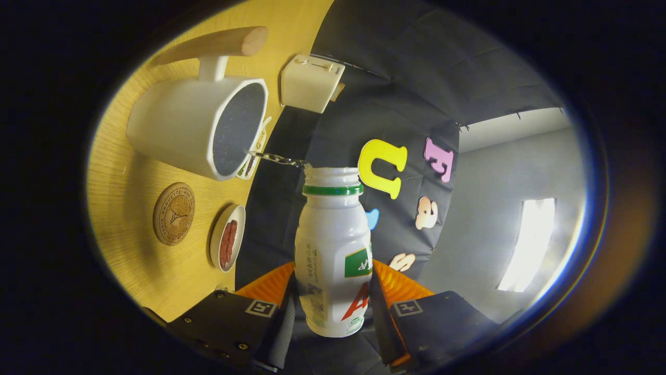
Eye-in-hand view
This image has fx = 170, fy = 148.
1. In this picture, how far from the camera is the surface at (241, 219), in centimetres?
40.4 centimetres
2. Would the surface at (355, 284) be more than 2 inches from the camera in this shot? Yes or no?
yes
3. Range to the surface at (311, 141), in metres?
0.686 metres
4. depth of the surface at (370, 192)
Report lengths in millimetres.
782 millimetres
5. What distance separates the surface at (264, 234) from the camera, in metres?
0.674 metres
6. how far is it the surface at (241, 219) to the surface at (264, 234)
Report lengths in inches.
11.9 inches
